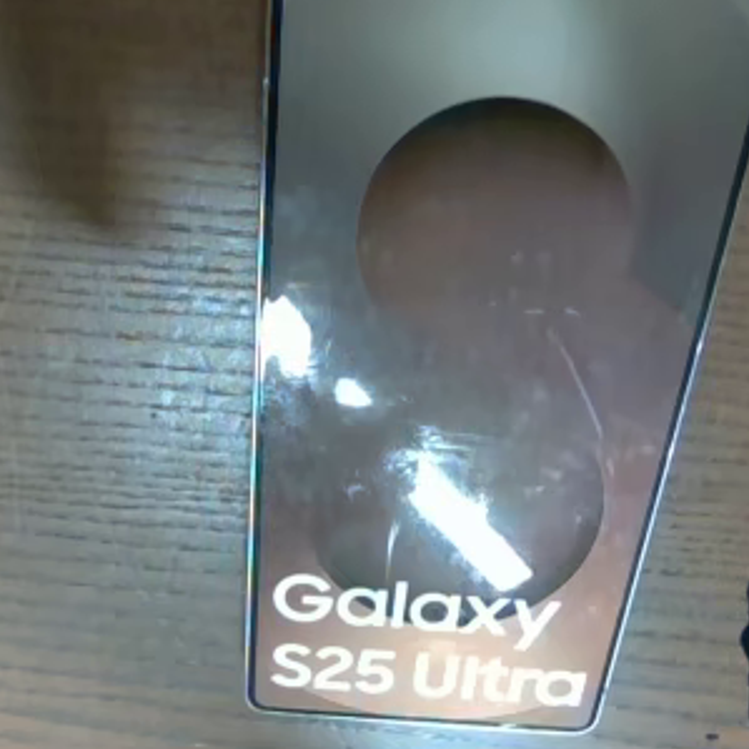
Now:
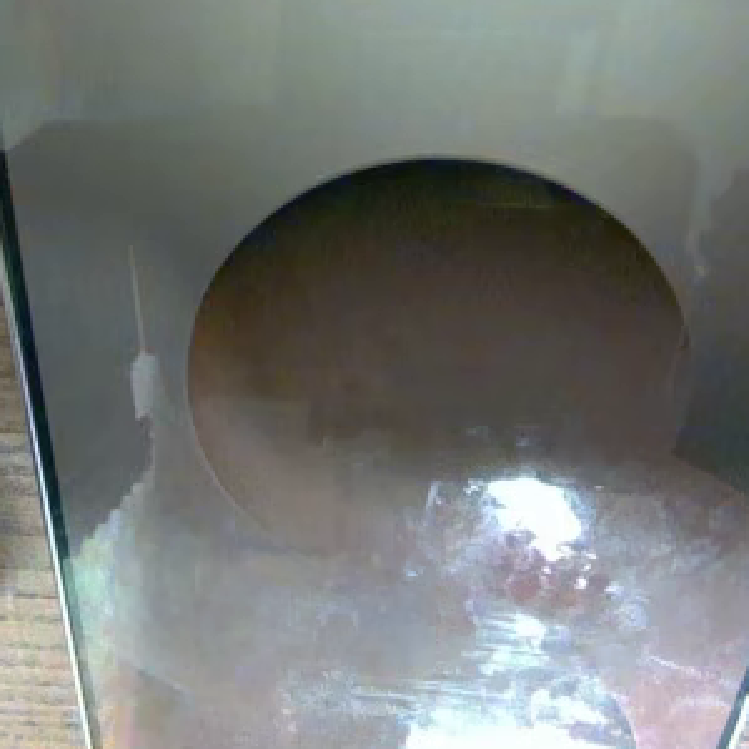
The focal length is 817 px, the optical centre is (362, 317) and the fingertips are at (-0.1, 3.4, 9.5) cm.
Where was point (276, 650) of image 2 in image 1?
[388, 412]
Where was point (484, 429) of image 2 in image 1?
[519, 256]
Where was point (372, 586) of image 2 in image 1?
[448, 366]
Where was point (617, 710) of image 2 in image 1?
[593, 458]
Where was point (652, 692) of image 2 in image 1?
[615, 443]
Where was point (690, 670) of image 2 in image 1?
[637, 425]
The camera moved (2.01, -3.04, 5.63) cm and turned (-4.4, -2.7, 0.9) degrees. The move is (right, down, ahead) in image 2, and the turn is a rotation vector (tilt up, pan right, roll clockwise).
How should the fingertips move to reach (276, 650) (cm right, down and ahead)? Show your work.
Same point in image 1: (388, 412)
Lens distortion: small
Without the rotation = (388, 412) rotated by (4.4, 2.7, -0.9) degrees = (427, 348)
Parallax in y = 348 - 650 = -302 px
Pixels from centre = 348 - 317 = 31 px
Depth = (focal length × move down - pixels from centre × move ahead) / parallax = (817 × (-3.04) - 31 × 5.63) / (-302) = (-2483.68 - 174.53) / (-302) = -2658.21 / (-302) = 8.8 cm
Right of the camera = (x - centre x) × depth / focal length = (276 - 362) × 8.8 / 817 = -0.9 cm
Down from the camera = (y - centre y) × depth / focal length = (650 - 317) × 8.8 / 817 = 3.6 cm
Offset = (right, down, depth) - fingertips = (-0.9, 3.6, 8.8) - (-0.1, 3.4, 9.5) = (-0.8, 0.2, -0.7) cm
Between the fingers? yes
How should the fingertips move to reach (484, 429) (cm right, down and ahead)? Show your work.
Same point in image 1: (519, 256)
Lens distortion: small
Without the rotation = (519, 256) rotated by (4.4, 2.7, -0.9) degrees = (559, 189)
Parallax in y = 189 - 429 = -240 px
Pixels from centre = 189 - 317 = -128 px
Depth = (focal length × move down - pixels from centre × move ahead) / parallax = (817 × (-3.04) - (-128) × 5.63) / (-240) = (-2483.68 - (-720.64)) / (-240) = -1763.04 / (-240) = 7.3 cm
Right of the camera = (x - centre x) × depth / focal length = (484 - 362) × 7.3 / 817 = 1.1 cm
Down from the camera = (y - centre y) × depth / focal length = (429 - 317) × 7.3 / 817 = 1.0 cm
Offset = (right, down, depth) - fingertips = (1.1, 1.0, 7.3) - (-0.1, 3.4, 9.5) = (1.2, -2.4, -2.2) cm
Between the fingers? no
